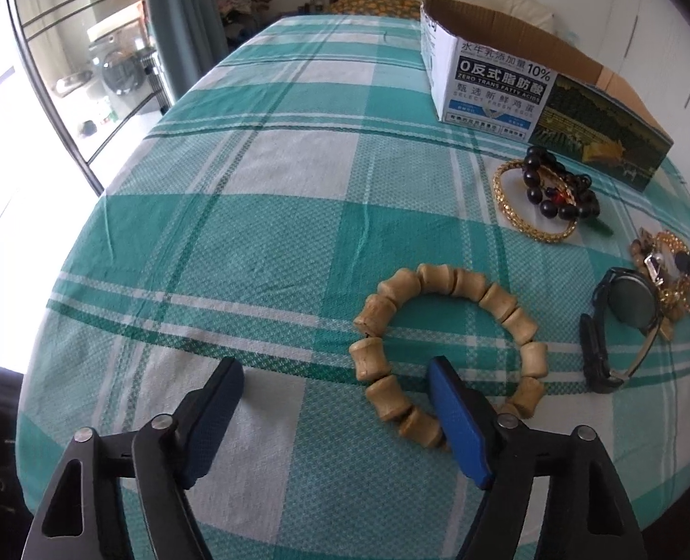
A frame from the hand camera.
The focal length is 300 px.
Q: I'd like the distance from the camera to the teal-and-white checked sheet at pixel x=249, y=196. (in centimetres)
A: About 16.7 cm
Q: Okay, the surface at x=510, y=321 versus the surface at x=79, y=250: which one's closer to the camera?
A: The surface at x=510, y=321
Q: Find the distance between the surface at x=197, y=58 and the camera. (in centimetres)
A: About 112.9 cm
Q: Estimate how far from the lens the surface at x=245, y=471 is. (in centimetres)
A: About 9.6 cm
